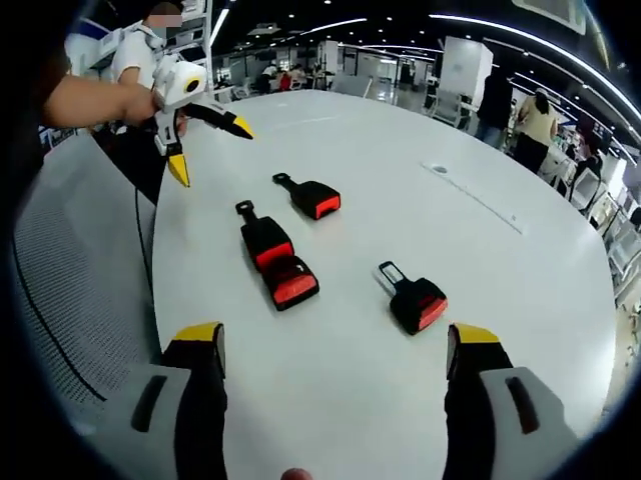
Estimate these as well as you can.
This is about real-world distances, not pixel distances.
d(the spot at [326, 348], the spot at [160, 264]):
26.0 centimeters.
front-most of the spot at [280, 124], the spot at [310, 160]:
The spot at [310, 160].
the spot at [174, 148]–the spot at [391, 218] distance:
34.2 centimeters.
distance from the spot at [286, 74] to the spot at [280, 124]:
458.6 centimeters.
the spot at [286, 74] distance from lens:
369.6 centimeters.
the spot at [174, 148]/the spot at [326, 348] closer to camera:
The spot at [326, 348].
